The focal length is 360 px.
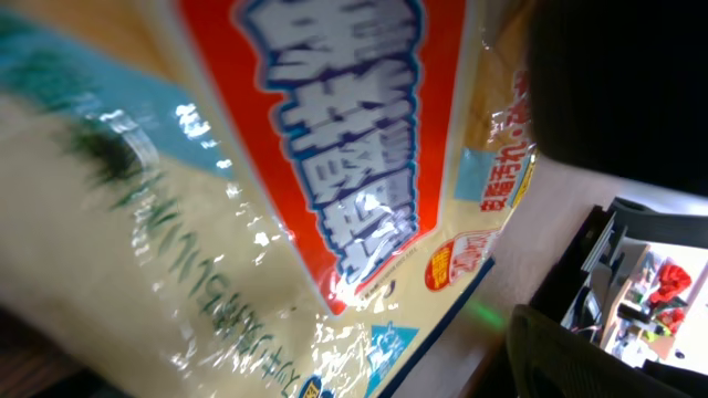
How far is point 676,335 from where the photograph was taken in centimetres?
193.4

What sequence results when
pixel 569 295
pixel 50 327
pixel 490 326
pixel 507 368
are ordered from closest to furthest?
pixel 50 327
pixel 490 326
pixel 507 368
pixel 569 295

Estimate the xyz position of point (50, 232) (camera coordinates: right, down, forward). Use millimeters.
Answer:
(-56, 6, 65)

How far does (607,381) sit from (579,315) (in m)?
0.369

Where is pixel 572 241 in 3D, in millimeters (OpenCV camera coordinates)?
(240, 46, 395)

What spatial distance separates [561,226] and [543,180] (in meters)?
0.103

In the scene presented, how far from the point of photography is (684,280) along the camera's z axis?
6.634ft

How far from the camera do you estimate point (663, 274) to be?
206.8cm

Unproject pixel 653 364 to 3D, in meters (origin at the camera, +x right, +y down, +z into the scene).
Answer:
(0.266, 0.147, 0.317)

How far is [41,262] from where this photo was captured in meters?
0.067

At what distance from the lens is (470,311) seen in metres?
0.242

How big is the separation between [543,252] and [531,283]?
0.031m

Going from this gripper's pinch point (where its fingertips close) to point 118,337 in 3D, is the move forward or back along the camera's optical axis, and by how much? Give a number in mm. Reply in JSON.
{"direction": "back", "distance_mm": 17}

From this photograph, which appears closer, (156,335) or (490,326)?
(156,335)

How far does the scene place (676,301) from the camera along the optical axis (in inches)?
79.20

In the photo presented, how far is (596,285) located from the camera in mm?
383

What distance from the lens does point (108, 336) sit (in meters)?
0.078

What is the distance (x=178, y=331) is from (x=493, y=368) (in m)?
0.323

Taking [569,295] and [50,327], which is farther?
[569,295]

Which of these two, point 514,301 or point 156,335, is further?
point 514,301

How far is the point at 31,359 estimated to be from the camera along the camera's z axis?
7.4 cm

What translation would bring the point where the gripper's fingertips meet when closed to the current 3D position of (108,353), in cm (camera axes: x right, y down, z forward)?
(-5.4, 0.1, -1.5)

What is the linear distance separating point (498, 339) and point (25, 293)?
32.4 cm

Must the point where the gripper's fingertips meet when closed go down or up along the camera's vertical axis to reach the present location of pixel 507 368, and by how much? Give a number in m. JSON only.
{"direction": "down", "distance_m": 0.124}

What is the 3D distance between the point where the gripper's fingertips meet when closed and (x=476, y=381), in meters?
0.264

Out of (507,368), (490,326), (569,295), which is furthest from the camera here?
(569,295)

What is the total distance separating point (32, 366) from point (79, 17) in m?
0.071
